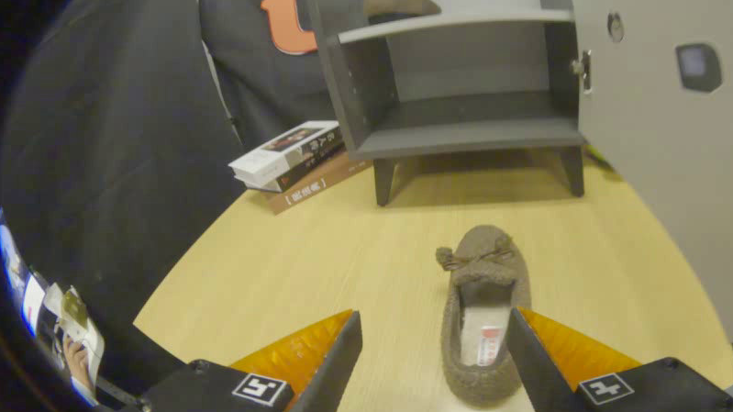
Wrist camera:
camera-to-pixel (361, 143) distance (inches) = 19.6
farther from lens, the wooden floor near (294, 261) or pixel (276, 294) = wooden floor near (294, 261)
further back: pixel (626, 307) or the shoe cabinet near (469, 136) = shoe cabinet near (469, 136)
line length pixel (276, 294) to pixel (626, 307) (inches) = 18.4
pixel (336, 282) depth value (inches) = 16.1
foreground pick, pixel (597, 208) vs pixel (309, 225) = pixel (597, 208)
lens-to-pixel (606, 173) distance (inches) = 17.2
